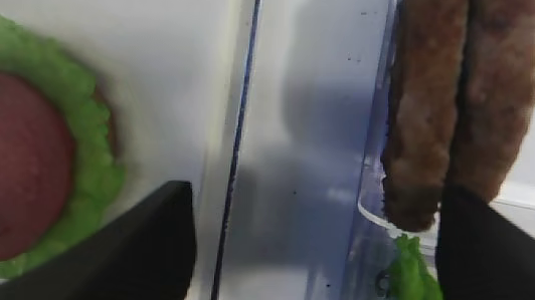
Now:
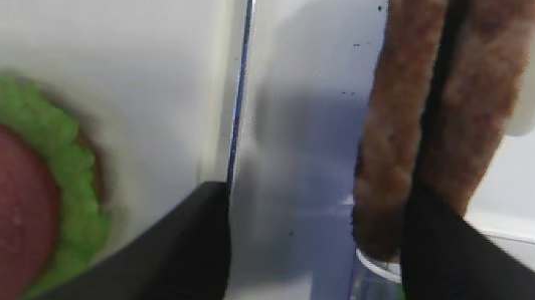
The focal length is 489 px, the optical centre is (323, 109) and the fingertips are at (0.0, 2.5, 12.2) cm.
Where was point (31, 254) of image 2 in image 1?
[47, 202]
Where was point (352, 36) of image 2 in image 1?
[360, 8]
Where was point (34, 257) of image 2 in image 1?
[50, 206]
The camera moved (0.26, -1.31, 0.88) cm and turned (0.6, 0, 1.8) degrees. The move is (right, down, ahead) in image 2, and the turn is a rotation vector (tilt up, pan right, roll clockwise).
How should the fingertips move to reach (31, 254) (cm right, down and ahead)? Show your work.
Same point in image 1: (47, 202)
Lens distortion: small
With the camera's turn undone = (47, 202) rotated by (-0.6, 0, -1.8) degrees = (50, 216)
Parallax in y = 216 - 254 = -38 px
Pixels from centre = 216 - 109 = 107 px
Depth = (focal length * move down - pixels from centre * move ahead) / parallax = (489 * (-1.31) - 107 * 0.88) / (-38) = (-640.59 - 94.16) / (-38) = -734.75 / (-38) = 19.3 cm
Right of the camera = (x - centre x) * depth / focal length = (31 - 323) * 19.3 / 489 = -11.5 cm
Down from the camera = (y - centre y) * depth / focal length = (254 - 109) * 19.3 / 489 = 5.7 cm
Offset = (right, down, depth) - fingertips = (-11.5, 5.7, 19.3) - (0.0, 2.5, 12.2) = (-11.5, 3.2, 7.1) cm
Between the fingers? no
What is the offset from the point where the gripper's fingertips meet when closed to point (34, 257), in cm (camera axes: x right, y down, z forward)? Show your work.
Same point in image 1: (50, 206)
Lens distortion: small
With the camera's turn undone = (50, 206) rotated by (-0.6, 0, -1.8) degrees = (53, 220)
Parallax in y = 220 - 257 = -37 px
Pixels from centre = 220 - 109 = 111 px
Depth = (focal length * move down - pixels from centre * move ahead) / parallax = (489 * (-1.31) - 111 * 0.88) / (-37) = (-640.59 - 97.68) / (-37) = -738.27 / (-37) = 20.0 cm
Right of the camera = (x - centre x) * depth / focal length = (34 - 323) * 20.0 / 489 = -11.8 cm
Down from the camera = (y - centre y) * depth / focal length = (257 - 109) * 20.0 / 489 = 6.1 cm
Offset = (right, down, depth) - fingertips = (-11.8, 6.1, 20.0) - (0.0, 2.5, 12.2) = (-11.8, 3.6, 7.8) cm
Between the fingers? no
